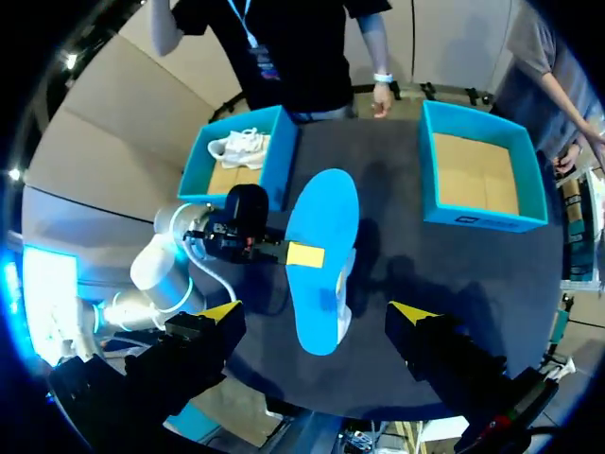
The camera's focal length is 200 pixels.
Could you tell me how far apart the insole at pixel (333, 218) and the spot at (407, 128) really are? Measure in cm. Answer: 50.8 centimeters
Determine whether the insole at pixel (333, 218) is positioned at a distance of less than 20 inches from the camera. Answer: yes
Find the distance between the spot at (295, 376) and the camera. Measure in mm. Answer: 502 millimeters
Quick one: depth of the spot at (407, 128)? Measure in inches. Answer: 20.7 inches
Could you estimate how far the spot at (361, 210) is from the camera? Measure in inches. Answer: 20.9 inches
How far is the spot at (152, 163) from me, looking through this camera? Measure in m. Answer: 1.300 meters
